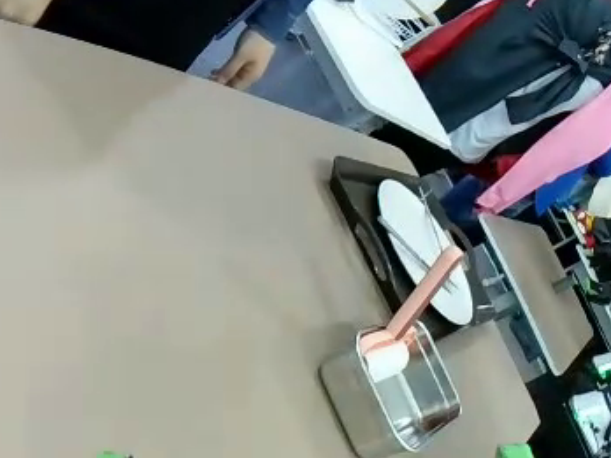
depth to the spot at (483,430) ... 862 mm.
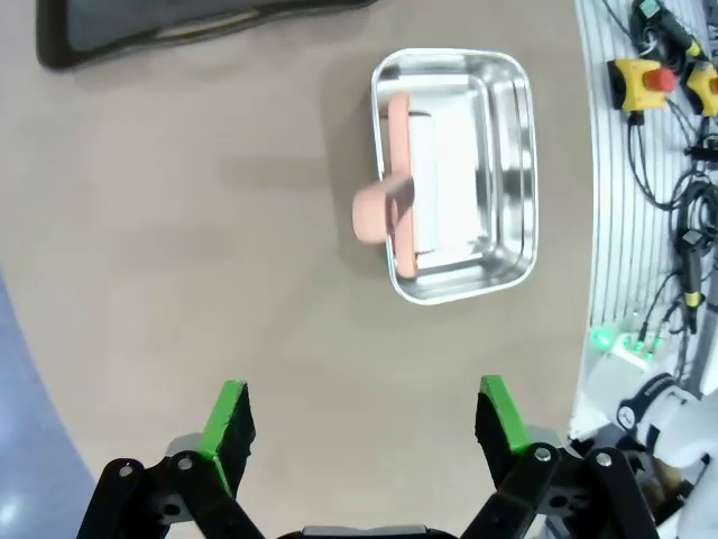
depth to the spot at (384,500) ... 444 mm.
